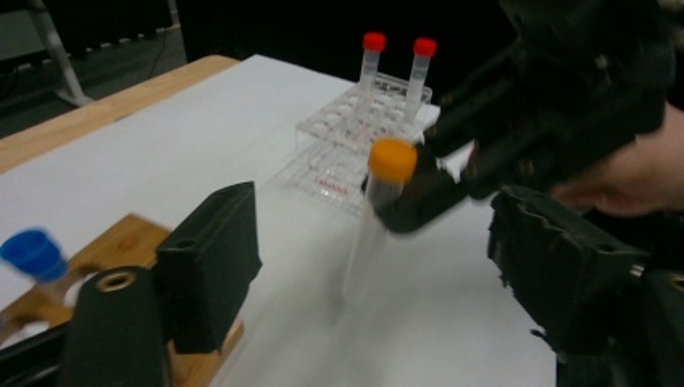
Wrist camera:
* **the orange cap @ (392, 158) measured width:** 19 mm
* **the red cap @ (426, 44) / the orange cap @ (392, 158) distance:** 252 mm
* **camera-to-red cap @ (426, 44) distance:** 353 mm
